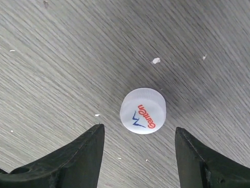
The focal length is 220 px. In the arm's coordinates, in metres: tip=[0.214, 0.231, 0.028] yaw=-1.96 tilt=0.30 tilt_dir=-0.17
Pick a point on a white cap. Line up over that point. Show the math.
White cap: pixel (143, 111)
Spot straight below the gripper: (138, 130)
Error right in the image ≈ 0.004 m
Error up in the image ≈ 0.017 m
Image right, in the arm's axes = (cos(yaw), sin(yaw)) = (cos(-1.96), sin(-1.96)) = (-0.379, -0.925)
Image up, in the arm's axes = (-sin(yaw), cos(yaw)) = (0.925, -0.379)
Move = error right × image right + error up × image up = 0.004 × (-0.379, -0.925) + 0.017 × (0.925, -0.379) = (0.014, -0.010) m
Target = tip + move = (0.214, 0.231) + (0.014, -0.010) = (0.228, 0.221) m
Distance to move = √(0.014² + (-0.010)²) = 0.017 m
Lined up to begin with (within 0.02 m)? 0.017 < 0.02, so yes
